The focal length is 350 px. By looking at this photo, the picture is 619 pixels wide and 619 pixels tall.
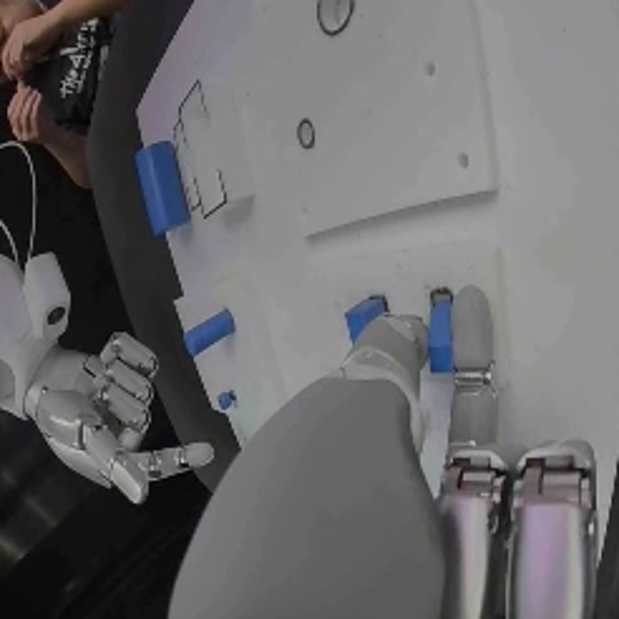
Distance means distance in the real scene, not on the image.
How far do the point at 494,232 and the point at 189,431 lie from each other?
0.566 m

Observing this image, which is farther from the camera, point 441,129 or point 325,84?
point 325,84

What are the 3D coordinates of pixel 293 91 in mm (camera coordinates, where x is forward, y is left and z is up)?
(173, 13, 91)

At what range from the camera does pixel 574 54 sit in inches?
3.27

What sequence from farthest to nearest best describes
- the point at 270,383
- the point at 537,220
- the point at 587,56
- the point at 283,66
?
the point at 270,383 > the point at 283,66 > the point at 537,220 > the point at 587,56

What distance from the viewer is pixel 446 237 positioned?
0.457ft

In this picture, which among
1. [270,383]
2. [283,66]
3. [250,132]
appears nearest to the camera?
[283,66]

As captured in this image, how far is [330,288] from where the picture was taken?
0.194 meters

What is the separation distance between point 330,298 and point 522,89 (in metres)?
0.129

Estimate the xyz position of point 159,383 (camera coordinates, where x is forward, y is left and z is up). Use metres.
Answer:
(0.613, 0.280, -0.095)

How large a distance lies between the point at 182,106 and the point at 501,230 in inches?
8.72

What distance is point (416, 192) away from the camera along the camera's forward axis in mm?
136

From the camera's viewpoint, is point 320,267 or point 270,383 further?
point 270,383

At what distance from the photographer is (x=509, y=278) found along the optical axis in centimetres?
12.2

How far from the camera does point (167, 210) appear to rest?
28.6cm

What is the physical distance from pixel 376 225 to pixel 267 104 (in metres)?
0.094

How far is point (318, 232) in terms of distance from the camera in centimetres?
19.7

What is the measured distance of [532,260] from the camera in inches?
4.45

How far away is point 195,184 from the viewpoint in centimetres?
25.1

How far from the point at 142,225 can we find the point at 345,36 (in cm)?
36.6

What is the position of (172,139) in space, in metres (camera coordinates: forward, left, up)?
(0.295, 0.125, 0.121)

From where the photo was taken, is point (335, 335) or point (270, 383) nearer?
point (335, 335)
